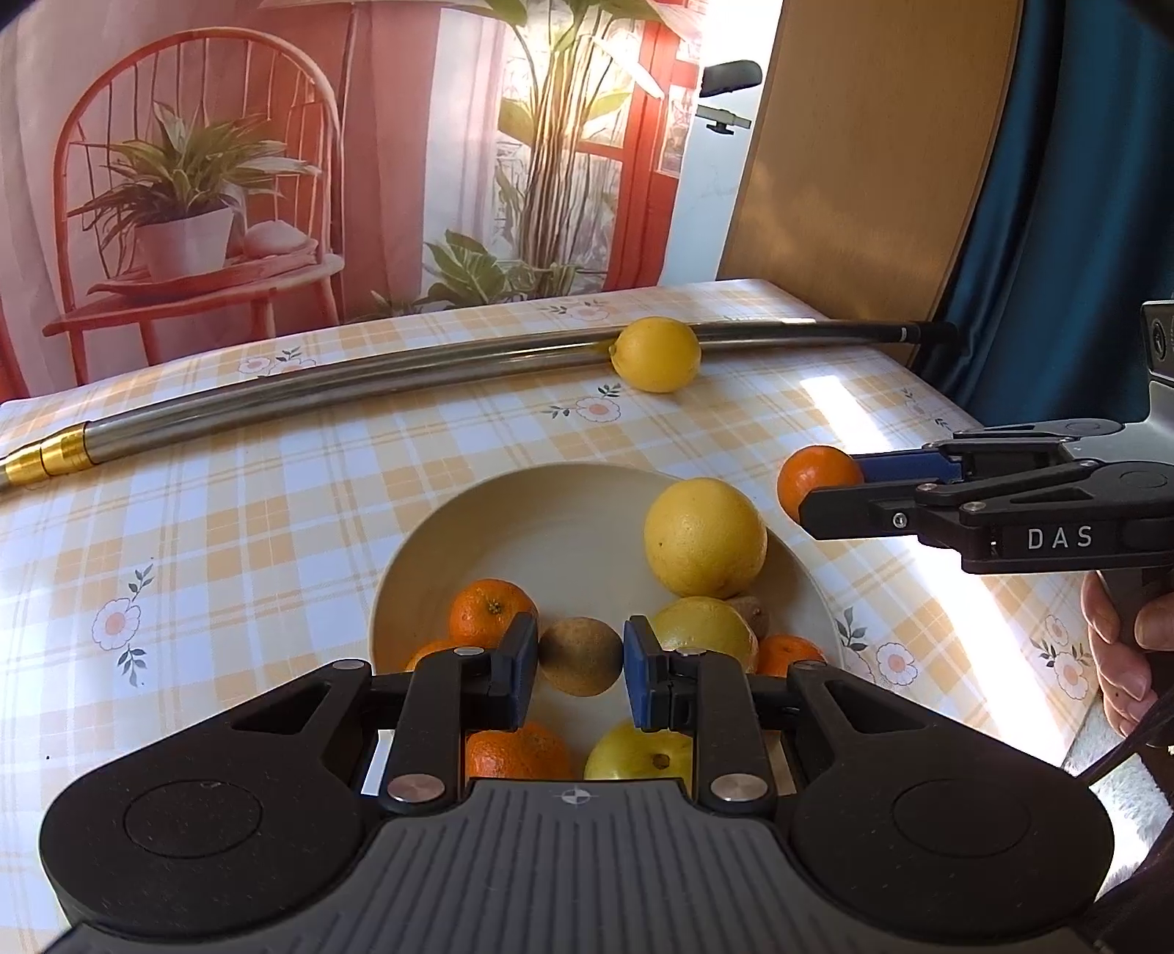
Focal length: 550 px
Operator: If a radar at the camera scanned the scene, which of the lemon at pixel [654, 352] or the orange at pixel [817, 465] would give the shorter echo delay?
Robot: The orange.
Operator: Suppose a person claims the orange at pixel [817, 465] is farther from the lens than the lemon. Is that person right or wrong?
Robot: Wrong.
